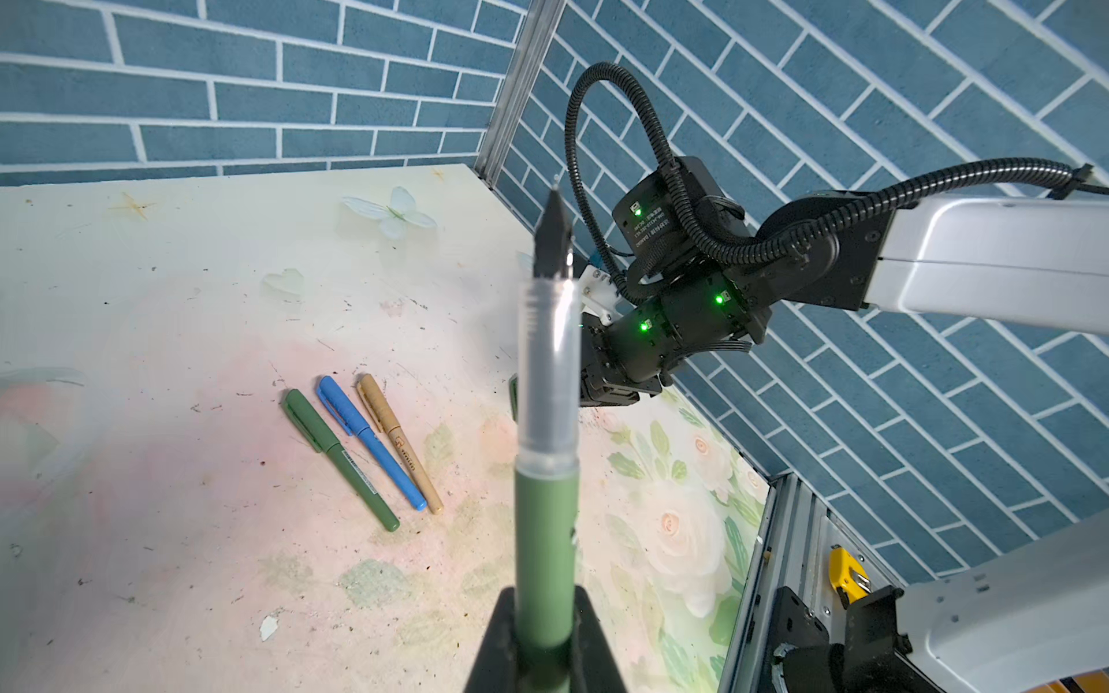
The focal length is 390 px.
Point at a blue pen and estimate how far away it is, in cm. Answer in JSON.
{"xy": [337, 402], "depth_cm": 32.9}
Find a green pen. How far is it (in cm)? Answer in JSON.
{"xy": [298, 408], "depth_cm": 31.3}
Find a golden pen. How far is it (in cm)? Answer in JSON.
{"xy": [371, 393], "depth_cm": 34.8}
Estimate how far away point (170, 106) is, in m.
0.35
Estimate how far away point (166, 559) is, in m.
0.24
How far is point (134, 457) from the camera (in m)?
0.26
